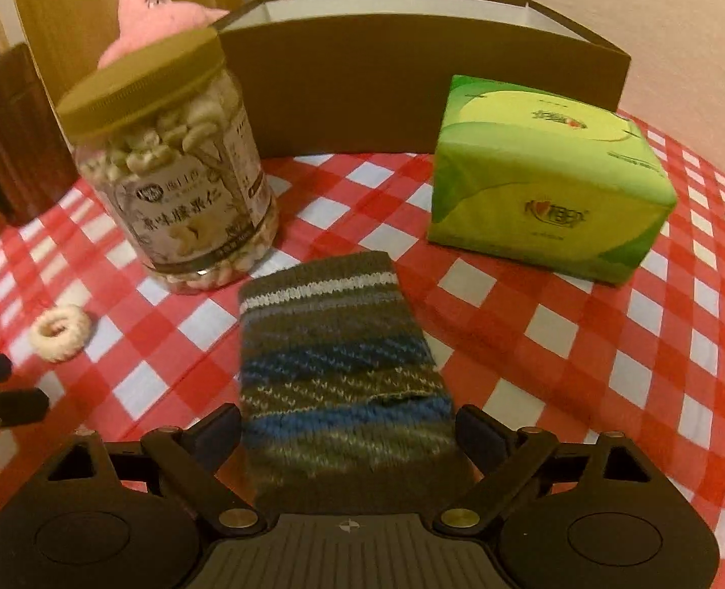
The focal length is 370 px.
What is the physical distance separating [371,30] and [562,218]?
0.172 meters

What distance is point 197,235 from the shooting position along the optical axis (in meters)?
0.186

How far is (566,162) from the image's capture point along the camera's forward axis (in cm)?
15.6

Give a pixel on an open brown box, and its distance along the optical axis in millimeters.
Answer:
(425,79), 240 millimeters

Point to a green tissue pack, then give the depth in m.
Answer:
(546,186), 0.168 m

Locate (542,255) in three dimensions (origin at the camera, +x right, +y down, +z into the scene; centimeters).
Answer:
(10.6, -2.4, 20.5)

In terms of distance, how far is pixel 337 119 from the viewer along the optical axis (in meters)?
0.273

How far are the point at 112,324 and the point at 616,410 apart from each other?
0.990 ft

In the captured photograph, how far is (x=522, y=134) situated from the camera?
16.4 cm

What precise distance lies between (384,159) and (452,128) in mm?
127

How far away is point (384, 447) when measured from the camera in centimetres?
13.8

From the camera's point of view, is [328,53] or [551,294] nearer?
[551,294]

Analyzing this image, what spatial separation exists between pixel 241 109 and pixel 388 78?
118 mm

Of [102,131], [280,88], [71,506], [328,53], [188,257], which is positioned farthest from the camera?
[280,88]

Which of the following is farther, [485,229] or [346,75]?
[346,75]

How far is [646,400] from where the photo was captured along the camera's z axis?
6.27 inches

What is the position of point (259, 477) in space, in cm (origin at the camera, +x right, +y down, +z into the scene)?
(-4.0, 7.2, 13.3)

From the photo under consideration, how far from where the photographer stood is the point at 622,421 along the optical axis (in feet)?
0.507

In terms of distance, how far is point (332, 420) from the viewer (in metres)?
0.146
